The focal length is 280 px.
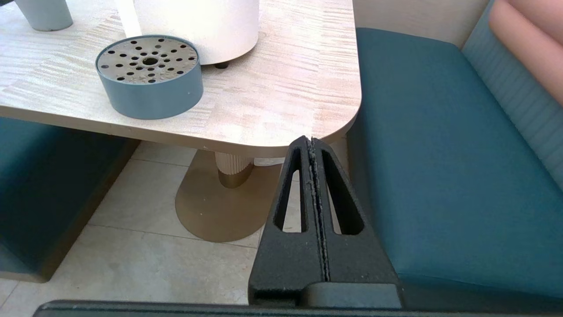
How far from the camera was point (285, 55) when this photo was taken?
1.541 ft

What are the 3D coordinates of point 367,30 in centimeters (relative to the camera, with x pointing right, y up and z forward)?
(39.2, 60.9, 131.6)

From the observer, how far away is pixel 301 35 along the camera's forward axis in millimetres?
529

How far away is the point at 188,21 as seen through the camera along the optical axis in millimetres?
360

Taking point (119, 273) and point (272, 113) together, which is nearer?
point (272, 113)

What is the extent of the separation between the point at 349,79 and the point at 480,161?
58.0 centimetres

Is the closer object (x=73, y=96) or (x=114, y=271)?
(x=73, y=96)

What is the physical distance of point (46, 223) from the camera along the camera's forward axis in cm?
78.0

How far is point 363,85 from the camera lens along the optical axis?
0.99m

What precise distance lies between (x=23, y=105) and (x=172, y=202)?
756 mm

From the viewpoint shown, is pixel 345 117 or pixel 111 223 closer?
pixel 345 117

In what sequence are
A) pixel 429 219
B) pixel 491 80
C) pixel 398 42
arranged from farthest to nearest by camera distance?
1. pixel 398 42
2. pixel 491 80
3. pixel 429 219

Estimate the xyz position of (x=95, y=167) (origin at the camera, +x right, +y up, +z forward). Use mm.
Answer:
(-638, -25, 942)

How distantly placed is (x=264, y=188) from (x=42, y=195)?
0.69 m

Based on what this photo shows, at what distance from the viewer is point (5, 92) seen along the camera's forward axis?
35.4cm

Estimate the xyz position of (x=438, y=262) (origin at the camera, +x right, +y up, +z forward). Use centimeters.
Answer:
(32.0, -21.2, 57.7)

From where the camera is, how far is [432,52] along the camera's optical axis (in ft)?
3.98

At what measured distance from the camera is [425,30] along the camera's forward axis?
4.296 ft

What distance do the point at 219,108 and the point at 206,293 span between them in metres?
0.70

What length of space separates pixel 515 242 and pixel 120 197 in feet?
3.98

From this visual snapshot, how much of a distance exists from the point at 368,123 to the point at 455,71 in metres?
0.55

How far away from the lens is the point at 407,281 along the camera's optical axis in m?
0.59

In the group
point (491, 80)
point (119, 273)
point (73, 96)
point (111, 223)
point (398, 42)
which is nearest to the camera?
point (73, 96)
